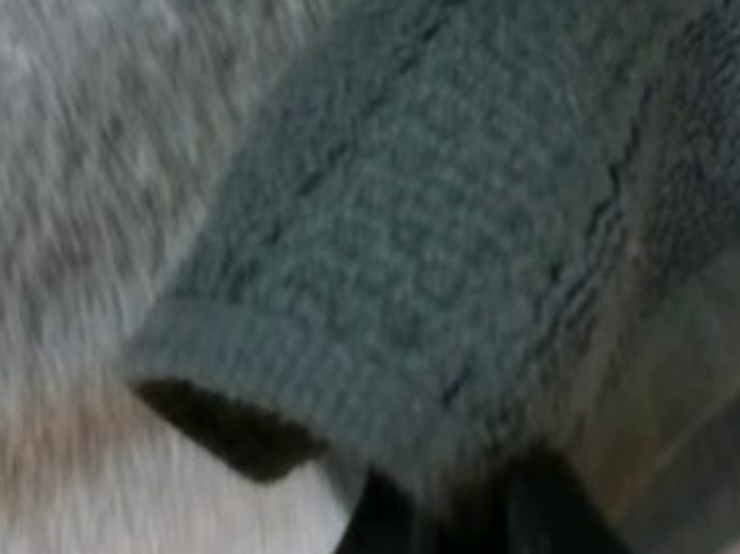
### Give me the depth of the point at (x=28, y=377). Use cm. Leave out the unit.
22.5

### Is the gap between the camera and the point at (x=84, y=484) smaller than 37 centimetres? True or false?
True

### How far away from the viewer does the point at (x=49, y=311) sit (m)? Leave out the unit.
0.224

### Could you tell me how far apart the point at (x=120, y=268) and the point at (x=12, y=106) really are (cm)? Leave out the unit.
3.5

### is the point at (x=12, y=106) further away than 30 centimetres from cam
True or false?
False

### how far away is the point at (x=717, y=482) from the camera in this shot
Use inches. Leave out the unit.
7.2

